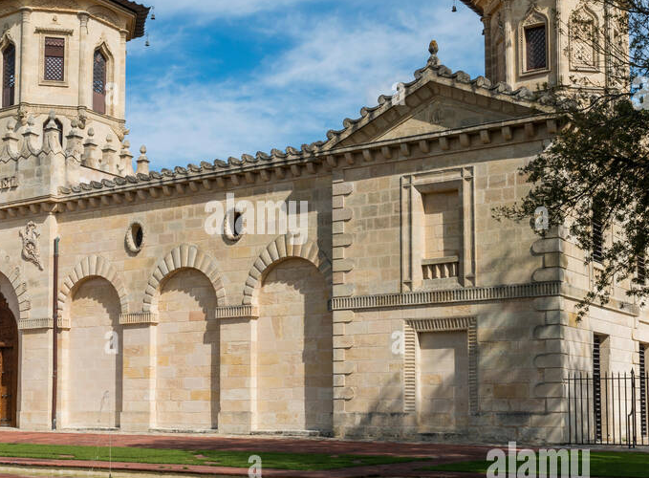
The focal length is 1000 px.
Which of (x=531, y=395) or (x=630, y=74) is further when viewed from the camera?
(x=531, y=395)

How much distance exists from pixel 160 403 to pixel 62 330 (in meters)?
4.42

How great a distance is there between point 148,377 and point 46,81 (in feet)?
43.0

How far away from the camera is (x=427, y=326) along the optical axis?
24.3 metres

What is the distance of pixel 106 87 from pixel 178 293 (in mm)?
11833

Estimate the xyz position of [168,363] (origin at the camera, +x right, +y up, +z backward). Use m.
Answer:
(-4.58, -3.67, -29.02)

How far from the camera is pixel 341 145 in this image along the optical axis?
1021 inches

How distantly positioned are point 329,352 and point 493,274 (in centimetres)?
511

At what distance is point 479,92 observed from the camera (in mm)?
23770

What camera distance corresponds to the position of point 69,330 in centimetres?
3111

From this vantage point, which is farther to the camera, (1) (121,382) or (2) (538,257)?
(1) (121,382)

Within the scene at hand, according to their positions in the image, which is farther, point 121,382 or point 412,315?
point 121,382

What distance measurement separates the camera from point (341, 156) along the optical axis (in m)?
25.9

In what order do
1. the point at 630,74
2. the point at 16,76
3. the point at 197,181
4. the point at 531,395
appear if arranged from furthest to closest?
the point at 16,76
the point at 197,181
the point at 531,395
the point at 630,74

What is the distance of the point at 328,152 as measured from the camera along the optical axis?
85.6ft

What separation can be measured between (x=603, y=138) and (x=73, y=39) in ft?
89.1

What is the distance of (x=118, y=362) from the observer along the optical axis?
3000 cm

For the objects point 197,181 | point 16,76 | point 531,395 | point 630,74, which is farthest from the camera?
point 16,76

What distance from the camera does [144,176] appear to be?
98.9 feet

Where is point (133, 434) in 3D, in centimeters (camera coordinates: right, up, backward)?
(-545, -557, -2803)

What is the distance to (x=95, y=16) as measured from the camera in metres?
37.1

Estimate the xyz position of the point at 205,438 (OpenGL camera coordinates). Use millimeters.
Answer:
(-3078, -5179, -25668)

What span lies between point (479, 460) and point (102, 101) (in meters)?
24.3
